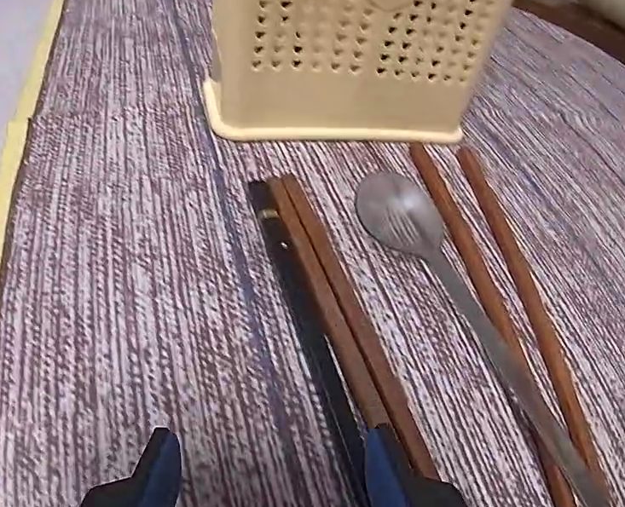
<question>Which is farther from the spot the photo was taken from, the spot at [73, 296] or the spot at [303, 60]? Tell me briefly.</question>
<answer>The spot at [303, 60] is further away.</answer>
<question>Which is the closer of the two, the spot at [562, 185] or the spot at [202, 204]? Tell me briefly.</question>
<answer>The spot at [202, 204] is nearer.</answer>
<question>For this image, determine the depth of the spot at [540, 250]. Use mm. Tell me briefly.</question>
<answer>Its depth is about 217mm.</answer>
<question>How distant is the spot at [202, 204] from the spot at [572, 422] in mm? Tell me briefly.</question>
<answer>156mm</answer>
